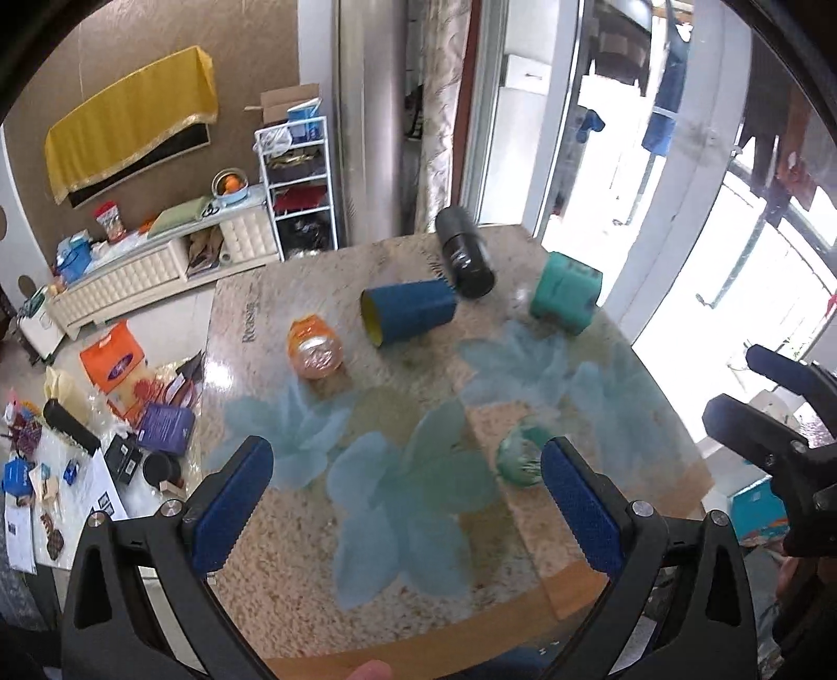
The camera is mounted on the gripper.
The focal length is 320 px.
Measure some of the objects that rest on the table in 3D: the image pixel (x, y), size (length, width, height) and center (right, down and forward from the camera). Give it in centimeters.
1. orange plastic bottle: [315, 350]; [6.3, 5.5, 6.3]; [-12.5, 1.1, 37.8] cm
2. blue cup: [390, 314]; [11.8, 7.8, 7.4]; [-1.0, -3.7, 41.9] cm

